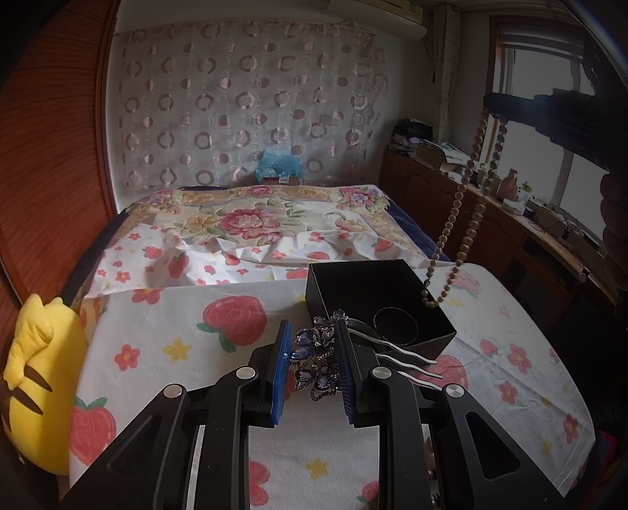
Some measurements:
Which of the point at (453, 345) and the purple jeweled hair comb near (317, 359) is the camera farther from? the point at (453, 345)
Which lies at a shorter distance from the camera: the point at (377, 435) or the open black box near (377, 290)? the point at (377, 435)
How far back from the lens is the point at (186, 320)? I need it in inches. 9.9 inches
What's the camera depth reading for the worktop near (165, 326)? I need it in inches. 9.4 inches
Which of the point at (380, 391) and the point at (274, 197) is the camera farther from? the point at (274, 197)
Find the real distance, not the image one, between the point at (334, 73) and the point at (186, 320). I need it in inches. 81.8 inches
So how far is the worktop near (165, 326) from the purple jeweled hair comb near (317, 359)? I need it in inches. 8.5 inches
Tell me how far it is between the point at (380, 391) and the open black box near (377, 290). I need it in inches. 9.6 inches
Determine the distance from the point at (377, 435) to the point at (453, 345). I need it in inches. 6.2 inches
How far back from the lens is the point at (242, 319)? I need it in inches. 10.5 inches
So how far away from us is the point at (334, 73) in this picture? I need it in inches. 58.9 inches
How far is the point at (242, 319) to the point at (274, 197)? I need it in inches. 41.9 inches
